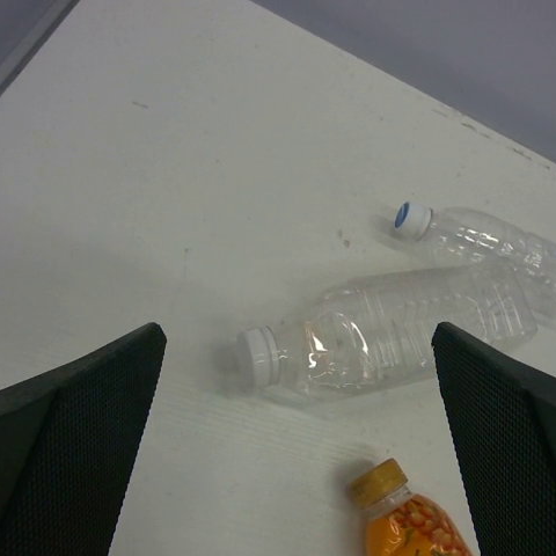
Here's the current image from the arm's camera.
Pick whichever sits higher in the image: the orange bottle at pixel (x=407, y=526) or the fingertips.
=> the fingertips
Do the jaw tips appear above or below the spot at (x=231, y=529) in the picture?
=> above
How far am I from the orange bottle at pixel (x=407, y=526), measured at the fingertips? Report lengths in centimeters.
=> approximately 20 cm
